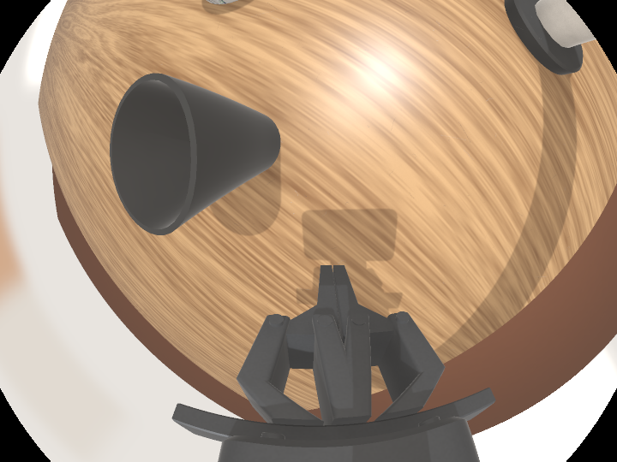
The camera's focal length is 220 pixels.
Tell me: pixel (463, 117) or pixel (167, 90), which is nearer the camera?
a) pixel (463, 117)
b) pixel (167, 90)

b

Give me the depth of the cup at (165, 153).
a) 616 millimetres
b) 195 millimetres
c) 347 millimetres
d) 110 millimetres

d

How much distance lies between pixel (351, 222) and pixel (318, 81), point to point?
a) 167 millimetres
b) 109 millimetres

b

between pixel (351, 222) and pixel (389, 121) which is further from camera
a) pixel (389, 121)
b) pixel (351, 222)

b

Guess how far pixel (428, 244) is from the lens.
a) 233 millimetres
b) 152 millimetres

b

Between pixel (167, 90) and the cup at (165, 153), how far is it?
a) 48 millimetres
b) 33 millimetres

a

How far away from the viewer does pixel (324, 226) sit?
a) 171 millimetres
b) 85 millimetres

a

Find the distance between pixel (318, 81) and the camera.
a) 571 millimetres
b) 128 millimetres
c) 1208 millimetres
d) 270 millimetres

b

